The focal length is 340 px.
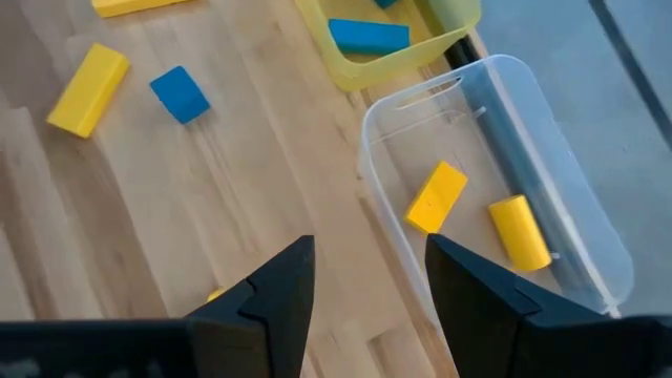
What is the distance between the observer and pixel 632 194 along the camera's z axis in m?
1.35

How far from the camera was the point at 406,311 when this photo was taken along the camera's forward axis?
0.971 ft

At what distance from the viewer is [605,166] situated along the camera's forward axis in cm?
135.9

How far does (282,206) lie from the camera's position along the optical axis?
0.30 m

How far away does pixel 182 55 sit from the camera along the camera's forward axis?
1.002 feet

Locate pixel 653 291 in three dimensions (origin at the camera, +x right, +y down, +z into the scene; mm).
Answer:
(1197, 392, 1304)

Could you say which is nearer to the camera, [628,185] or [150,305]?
[150,305]

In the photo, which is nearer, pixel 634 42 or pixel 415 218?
pixel 415 218

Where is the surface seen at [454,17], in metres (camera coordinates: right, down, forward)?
(0.102, -0.158, 0.311)

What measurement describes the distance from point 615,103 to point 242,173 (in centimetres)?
169.9

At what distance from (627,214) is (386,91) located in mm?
1496

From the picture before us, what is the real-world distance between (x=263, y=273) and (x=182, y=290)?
234mm

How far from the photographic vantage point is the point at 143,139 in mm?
289

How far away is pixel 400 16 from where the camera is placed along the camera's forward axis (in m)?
0.34

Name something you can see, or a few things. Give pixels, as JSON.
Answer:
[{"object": "clear bin", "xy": [525, 137]}]

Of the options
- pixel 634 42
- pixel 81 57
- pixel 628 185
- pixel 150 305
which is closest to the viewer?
pixel 150 305

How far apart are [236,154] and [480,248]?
23.6 cm

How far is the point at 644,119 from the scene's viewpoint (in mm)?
1423
